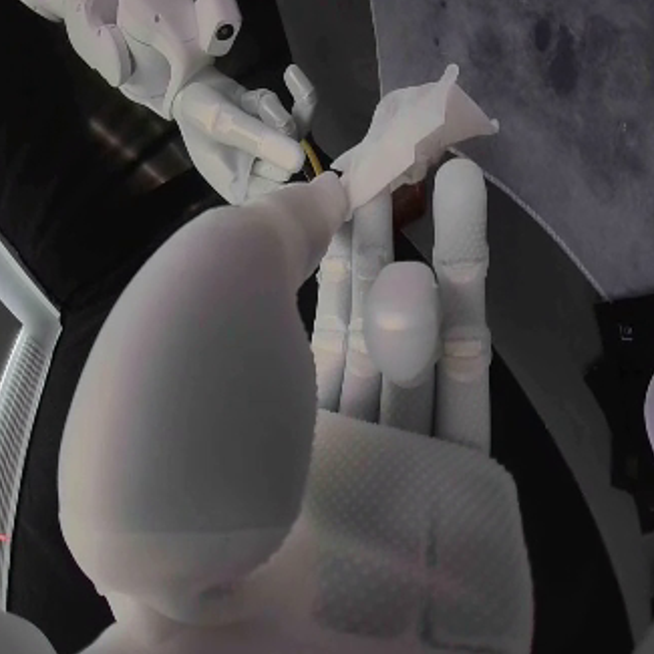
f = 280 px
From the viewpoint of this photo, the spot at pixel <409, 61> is 22.1 cm away.
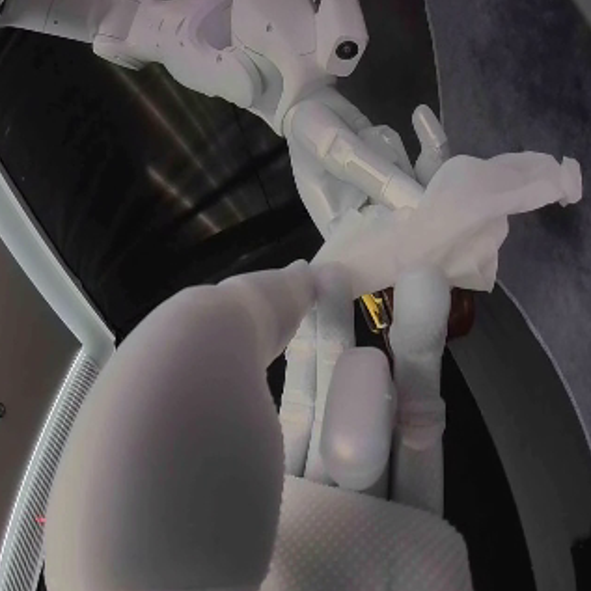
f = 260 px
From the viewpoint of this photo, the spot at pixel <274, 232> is 119.2 cm away.
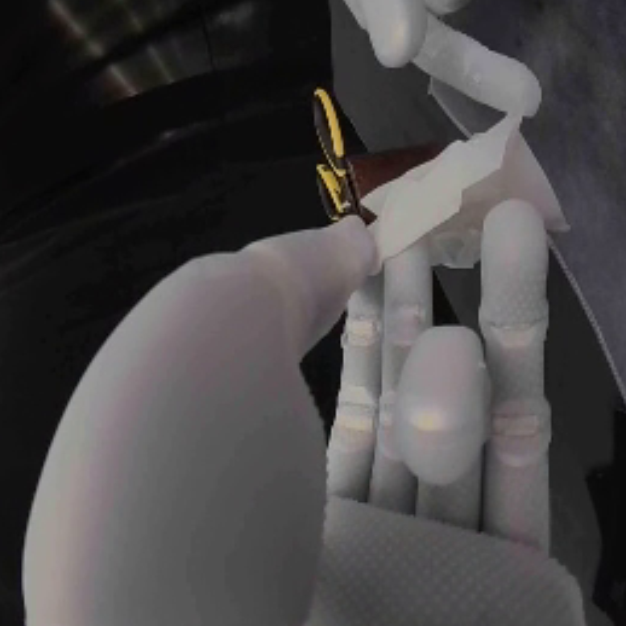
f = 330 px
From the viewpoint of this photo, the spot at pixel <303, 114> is 106.6 cm away.
